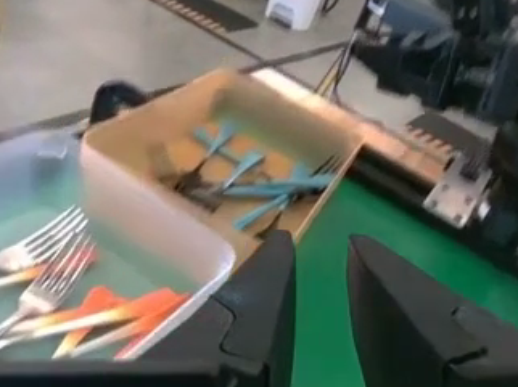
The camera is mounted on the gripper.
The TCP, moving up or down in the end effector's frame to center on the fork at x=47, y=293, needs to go 14.7 centimetres down.
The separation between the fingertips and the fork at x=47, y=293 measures 30.1 centimetres.
